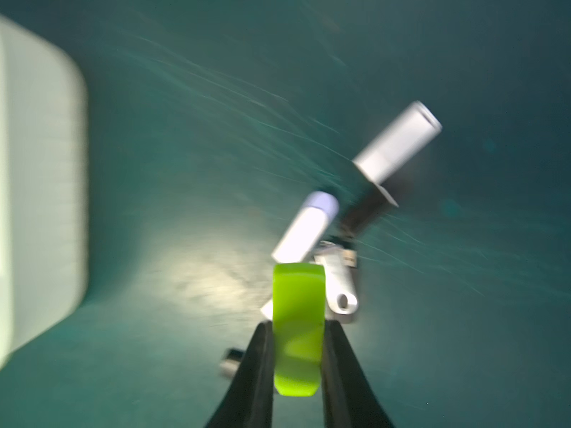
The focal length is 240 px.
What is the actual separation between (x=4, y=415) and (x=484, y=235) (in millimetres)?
465

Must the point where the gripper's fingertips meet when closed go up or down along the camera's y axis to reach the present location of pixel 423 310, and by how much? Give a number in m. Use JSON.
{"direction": "down", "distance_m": 0.020}

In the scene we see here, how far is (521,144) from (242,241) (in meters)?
0.209

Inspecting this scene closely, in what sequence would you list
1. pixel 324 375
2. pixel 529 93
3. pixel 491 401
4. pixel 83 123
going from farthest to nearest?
pixel 83 123 > pixel 491 401 > pixel 529 93 > pixel 324 375

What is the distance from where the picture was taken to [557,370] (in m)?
0.173

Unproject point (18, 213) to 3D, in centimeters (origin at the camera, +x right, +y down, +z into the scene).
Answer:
(-17.3, 0.0, 15.7)

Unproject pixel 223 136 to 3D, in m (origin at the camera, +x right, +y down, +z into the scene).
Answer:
(-0.049, -0.057, 0.189)

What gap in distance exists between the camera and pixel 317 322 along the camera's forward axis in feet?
0.296

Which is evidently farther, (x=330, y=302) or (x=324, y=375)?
(x=330, y=302)

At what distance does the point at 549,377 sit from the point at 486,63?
21.1cm

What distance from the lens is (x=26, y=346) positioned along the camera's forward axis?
0.785 feet

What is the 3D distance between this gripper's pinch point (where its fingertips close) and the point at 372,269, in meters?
0.108

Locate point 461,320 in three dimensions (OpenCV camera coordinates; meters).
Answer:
(0.129, 0.073, 0.178)

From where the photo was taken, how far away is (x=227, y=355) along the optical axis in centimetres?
20.9

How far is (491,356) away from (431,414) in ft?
0.201

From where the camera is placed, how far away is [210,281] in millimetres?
204

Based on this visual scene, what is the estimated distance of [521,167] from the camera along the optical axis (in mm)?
161

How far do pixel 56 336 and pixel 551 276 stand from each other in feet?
1.351

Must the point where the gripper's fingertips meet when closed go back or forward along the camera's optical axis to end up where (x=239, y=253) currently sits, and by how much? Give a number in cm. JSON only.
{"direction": "forward", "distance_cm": 10.1}

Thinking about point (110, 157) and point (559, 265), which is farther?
point (110, 157)

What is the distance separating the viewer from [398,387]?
19.0 centimetres

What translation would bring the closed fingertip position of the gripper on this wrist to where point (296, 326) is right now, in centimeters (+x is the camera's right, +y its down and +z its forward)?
(0.3, -0.8, -0.7)

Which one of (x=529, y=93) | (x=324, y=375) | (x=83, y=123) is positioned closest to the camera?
(x=324, y=375)

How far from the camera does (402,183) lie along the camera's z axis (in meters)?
0.173

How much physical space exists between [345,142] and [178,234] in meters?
0.152

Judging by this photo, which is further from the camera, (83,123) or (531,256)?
(83,123)

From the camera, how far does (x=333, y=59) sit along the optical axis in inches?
6.72
